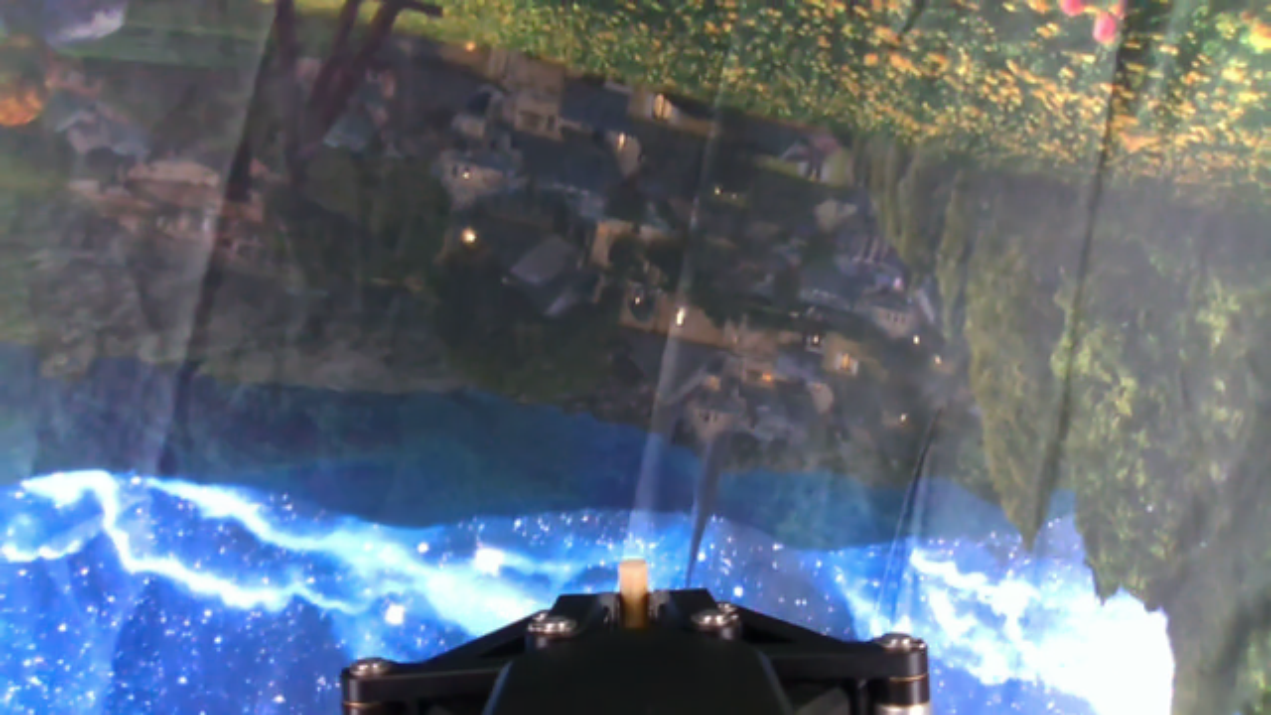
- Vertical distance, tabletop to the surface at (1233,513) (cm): 0.0
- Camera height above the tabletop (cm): 44.6
